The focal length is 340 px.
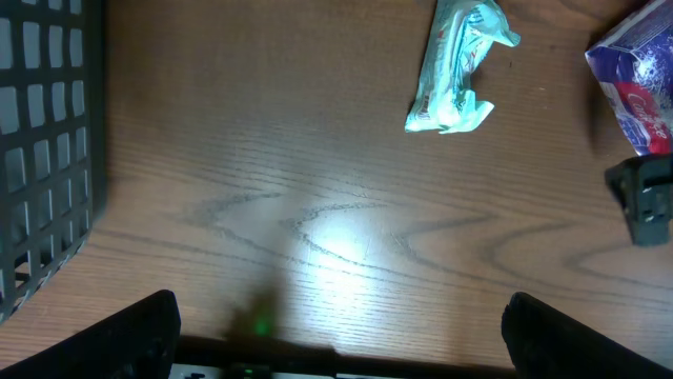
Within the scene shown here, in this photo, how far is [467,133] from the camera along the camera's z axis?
0.321m

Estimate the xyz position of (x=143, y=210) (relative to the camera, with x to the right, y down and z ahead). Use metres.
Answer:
(-0.199, 0.020, 0.345)

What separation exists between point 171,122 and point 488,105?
0.908 ft

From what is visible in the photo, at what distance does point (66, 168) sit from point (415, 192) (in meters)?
0.296

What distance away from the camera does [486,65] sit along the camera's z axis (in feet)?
0.987

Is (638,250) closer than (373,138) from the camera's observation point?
No

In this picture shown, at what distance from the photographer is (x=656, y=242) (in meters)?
0.244

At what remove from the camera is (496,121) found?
0.318 m

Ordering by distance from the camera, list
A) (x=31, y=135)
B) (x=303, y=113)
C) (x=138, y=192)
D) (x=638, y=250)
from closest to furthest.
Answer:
(x=31, y=135)
(x=303, y=113)
(x=138, y=192)
(x=638, y=250)

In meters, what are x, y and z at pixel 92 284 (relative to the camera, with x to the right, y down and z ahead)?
(-0.274, 0.105, 0.374)

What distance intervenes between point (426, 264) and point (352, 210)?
0.103 m

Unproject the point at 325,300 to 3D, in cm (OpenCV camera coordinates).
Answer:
(-1.6, 12.4, 38.3)

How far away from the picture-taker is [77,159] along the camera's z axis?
0.268m

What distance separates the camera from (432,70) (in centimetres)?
27.2

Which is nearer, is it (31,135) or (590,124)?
(31,135)

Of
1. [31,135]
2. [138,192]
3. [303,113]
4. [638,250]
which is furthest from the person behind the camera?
[638,250]

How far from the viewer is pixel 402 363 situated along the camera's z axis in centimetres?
41.5

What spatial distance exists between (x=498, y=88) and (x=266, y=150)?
0.221 meters

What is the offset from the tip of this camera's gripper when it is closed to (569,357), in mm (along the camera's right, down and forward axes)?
(48, 1, -26)

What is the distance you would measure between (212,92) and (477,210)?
0.280 meters

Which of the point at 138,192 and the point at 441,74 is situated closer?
the point at 441,74

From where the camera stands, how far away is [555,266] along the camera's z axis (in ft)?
1.219

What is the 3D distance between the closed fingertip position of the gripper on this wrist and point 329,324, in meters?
0.323

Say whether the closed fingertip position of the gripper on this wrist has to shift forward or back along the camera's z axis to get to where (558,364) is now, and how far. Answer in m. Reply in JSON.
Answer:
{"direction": "back", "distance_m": 0.021}

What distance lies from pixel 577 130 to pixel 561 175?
0.149ft

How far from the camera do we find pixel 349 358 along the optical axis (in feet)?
1.351

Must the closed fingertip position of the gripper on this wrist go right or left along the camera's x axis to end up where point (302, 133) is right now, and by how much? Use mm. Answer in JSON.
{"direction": "left", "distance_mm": 34}
